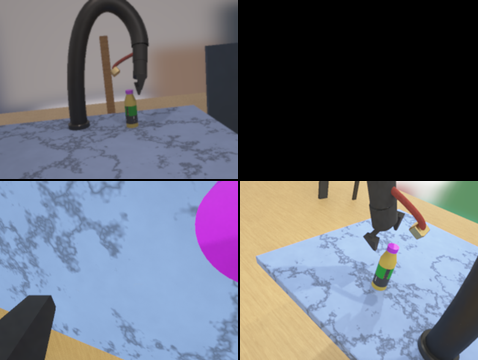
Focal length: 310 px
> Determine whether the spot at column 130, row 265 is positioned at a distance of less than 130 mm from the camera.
nope
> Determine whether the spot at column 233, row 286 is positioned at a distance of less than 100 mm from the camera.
nope
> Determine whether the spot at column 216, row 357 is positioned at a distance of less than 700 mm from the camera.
yep
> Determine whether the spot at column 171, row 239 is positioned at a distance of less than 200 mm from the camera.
nope
